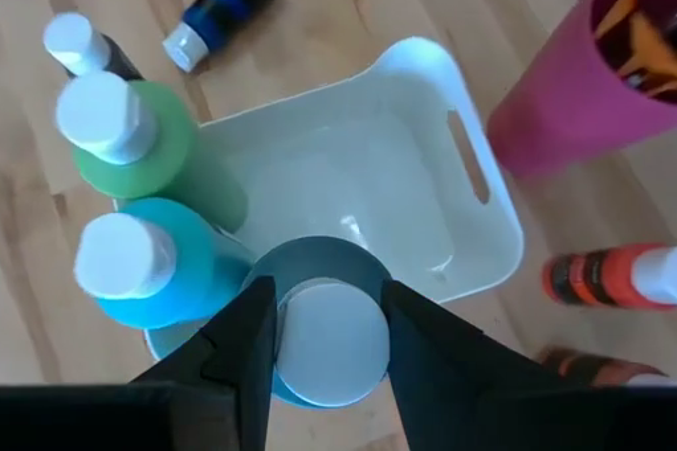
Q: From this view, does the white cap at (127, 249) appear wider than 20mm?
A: yep
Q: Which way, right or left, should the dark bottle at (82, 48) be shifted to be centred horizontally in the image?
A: right
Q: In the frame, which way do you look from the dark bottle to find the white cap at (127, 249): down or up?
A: down
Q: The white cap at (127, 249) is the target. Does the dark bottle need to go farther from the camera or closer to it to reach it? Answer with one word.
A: closer
